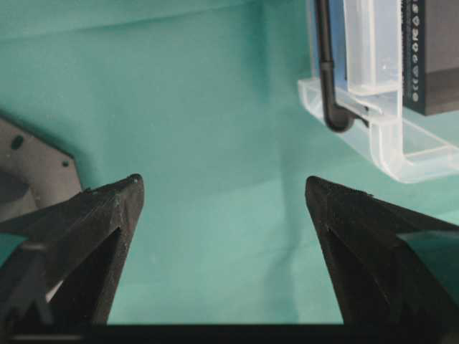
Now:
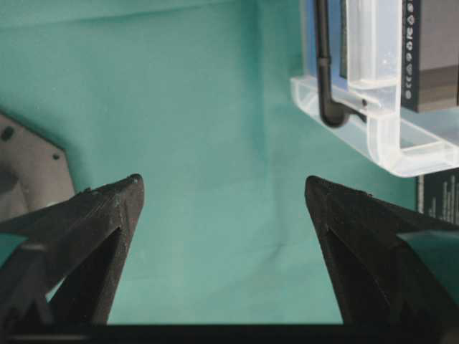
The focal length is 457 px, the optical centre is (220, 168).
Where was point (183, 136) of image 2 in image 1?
[190, 141]
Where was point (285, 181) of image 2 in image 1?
[294, 184]
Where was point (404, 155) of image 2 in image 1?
[408, 161]
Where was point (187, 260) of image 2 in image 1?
[198, 263]
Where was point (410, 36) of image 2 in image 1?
[416, 38]
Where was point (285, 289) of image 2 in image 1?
[297, 292]
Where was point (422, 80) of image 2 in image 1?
[429, 83]
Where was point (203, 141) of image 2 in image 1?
[210, 145]
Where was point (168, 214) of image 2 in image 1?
[178, 218]
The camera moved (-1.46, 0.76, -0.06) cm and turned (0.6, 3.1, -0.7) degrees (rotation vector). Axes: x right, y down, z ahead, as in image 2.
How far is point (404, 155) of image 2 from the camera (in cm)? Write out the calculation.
Match in image 1: (408, 161)
Lens distortion: small
With the camera's turn undone = (408, 161) rotated by (-0.6, -3.1, 0.7) degrees = (380, 168)
Shift in x = 380 − 404 = -24 px
Pixels from centre = 380 − 220 = 160 px
Depth = (focal length × move right − pixels from centre × move ahead) ÷ shift = (457 × (-1.46) − 160 × (-0.06)) ÷ (-24) = (-667.22 − (-9.6)) ÷ (-24) = -657.62 ÷ (-24) = 27.4 cm
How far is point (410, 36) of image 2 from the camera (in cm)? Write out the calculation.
Match in image 1: (416, 38)
Lens distortion: small
With the camera's turn undone = (416, 38) rotated by (-0.6, -3.1, 0.7) degrees = (388, 48)
Shift in x = 388 − 410 = -22 px
Pixels from centre = 388 − 220 = 168 px
Depth = (focal length × move right − pixels from centre × move ahead) ÷ shift = (457 × (-1.46) − 168 × (-0.06)) ÷ (-22) = (-667.22 − (-10.08)) ÷ (-22) = -657.14 ÷ (-22) = 29.9 cm
